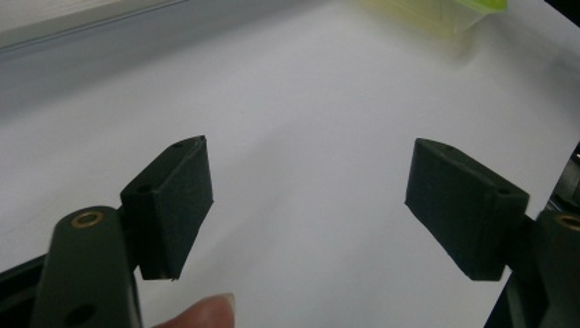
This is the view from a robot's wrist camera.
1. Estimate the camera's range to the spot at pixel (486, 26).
approx. 35.3 cm
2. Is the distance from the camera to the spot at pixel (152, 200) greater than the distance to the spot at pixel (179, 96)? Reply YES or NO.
NO
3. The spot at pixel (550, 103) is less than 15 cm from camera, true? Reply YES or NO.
NO
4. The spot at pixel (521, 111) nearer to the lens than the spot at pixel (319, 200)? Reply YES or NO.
NO
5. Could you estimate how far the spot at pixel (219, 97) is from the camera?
approx. 20.3 cm
